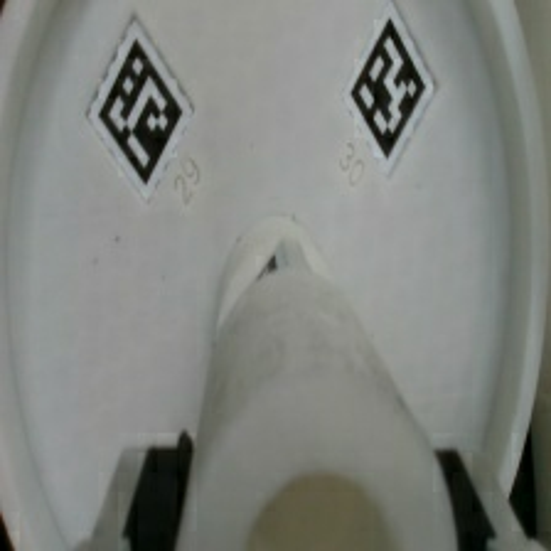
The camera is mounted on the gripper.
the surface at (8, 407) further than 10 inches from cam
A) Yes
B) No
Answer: B
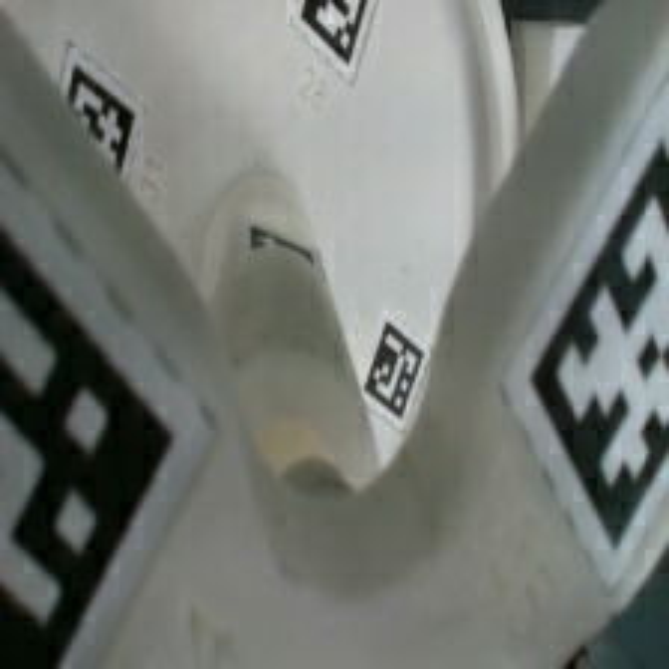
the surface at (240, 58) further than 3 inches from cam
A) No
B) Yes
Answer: B
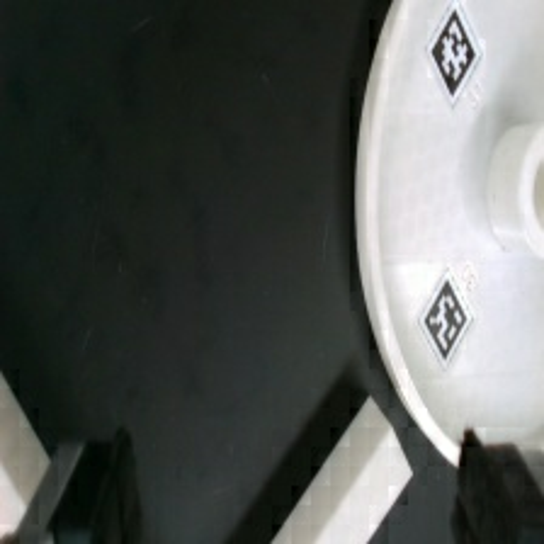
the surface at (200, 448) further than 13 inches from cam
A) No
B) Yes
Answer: A
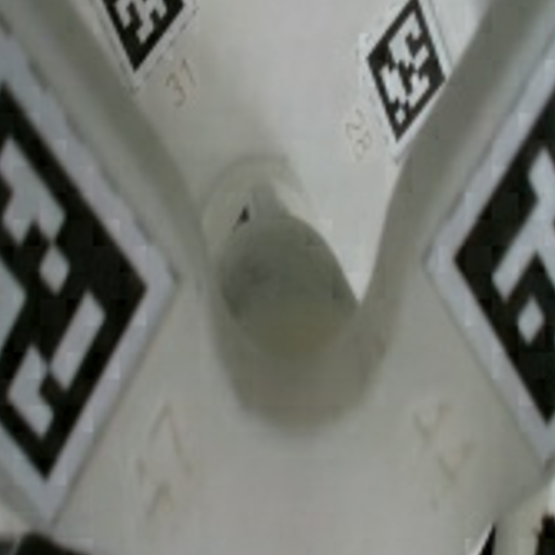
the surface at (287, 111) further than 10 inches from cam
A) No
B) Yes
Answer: A
